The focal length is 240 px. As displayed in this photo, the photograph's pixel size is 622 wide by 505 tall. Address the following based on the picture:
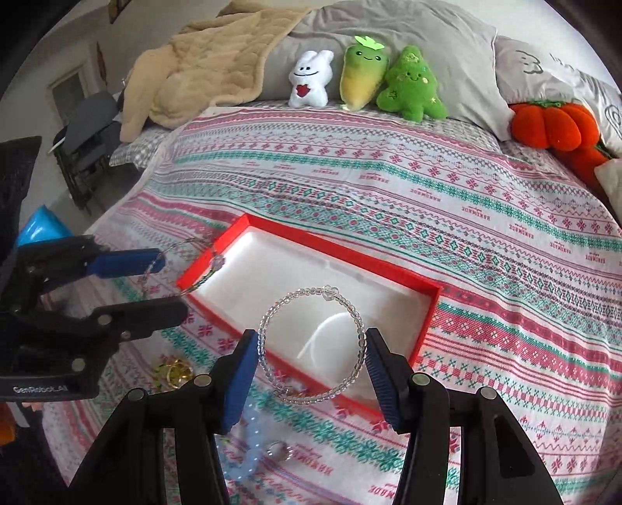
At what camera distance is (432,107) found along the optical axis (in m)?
0.39

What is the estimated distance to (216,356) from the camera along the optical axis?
7.28 inches

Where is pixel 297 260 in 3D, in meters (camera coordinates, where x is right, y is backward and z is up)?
(-0.011, -0.191, 0.010)

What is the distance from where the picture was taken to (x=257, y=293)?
18.0 centimetres

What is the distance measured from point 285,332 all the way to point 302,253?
0.217 ft

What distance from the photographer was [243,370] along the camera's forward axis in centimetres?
8.9

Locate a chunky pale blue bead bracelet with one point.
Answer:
(252,444)

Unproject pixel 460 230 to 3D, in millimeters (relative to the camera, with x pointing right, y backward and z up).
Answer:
(172, -236, 49)

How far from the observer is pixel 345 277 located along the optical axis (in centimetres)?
17.6

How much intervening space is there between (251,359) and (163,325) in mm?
53

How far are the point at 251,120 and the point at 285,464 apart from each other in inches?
21.72

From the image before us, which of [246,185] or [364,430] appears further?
[246,185]

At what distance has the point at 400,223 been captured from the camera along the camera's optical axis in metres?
0.24

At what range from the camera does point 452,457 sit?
0.362 ft

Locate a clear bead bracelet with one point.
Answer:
[313,345]

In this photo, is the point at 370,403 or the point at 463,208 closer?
the point at 370,403

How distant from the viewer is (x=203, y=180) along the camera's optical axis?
1.078ft

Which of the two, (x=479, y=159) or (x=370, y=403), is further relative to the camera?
(x=479, y=159)

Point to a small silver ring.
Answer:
[279, 450]

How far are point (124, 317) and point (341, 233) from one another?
199 mm
